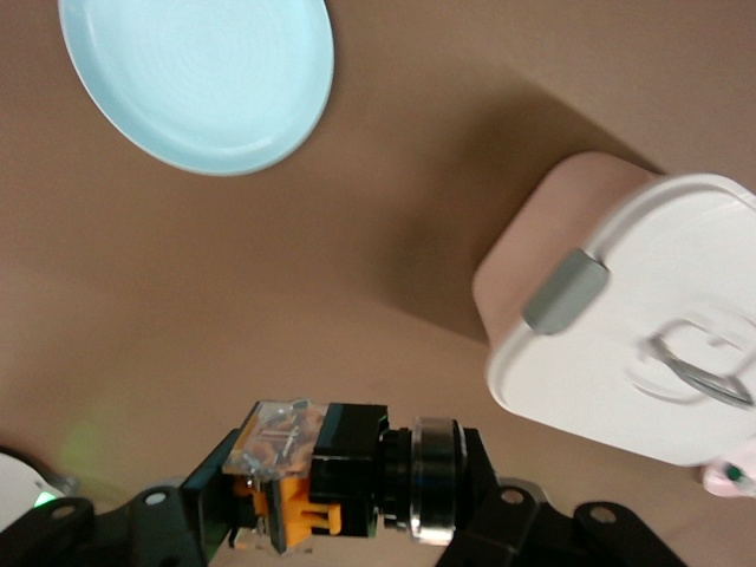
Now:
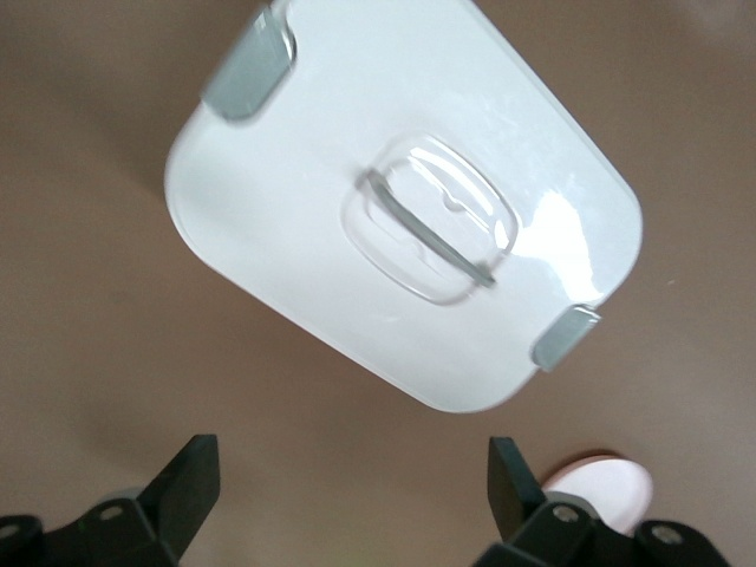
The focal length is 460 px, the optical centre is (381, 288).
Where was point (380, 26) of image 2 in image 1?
[680, 244]
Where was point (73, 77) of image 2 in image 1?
[341, 244]
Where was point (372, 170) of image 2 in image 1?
[655, 337]
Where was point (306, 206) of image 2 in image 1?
[597, 368]
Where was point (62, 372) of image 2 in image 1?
hidden
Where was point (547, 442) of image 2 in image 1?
hidden
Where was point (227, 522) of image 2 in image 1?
hidden
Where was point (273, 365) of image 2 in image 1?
[494, 406]
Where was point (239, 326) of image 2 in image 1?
[468, 386]
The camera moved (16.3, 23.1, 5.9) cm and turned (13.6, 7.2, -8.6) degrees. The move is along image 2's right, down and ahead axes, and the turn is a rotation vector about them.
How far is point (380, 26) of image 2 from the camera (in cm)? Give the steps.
Same point in image 1: (680, 244)
Lens distortion: small
Corrected for the turn = (680, 244) rotated by (-13.6, -7.2, 8.6) degrees = (603, 392)
Shift in y = 392 - 26 = 366 px
Pixels from centre = 392 - 288 = 104 px
Depth = (focal length · move down - pixels from centre · move ahead) / shift = (460 · 23.1 - 104 · 5.9) / 366 = (10626 - 613.6) / 366 = 10012.4 / 366 = 27.4 cm
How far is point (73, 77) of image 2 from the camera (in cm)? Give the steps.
Same point in image 1: (341, 244)
Lens distortion: small
Corrected for the turn = (341, 244) rotated by (-13.6, -7.2, 8.6) degrees = (280, 344)
Shift in y = 344 - 77 = 267 px
Pixels from centre = 344 - 288 = 56 px
Depth = (focal length · move down - pixels from centre · move ahead) / shift = (460 · 23.1 - 56 · 5.9) / 267 = (10626 - 330.4) / 267 = 10295.6 / 267 = 38.6 cm
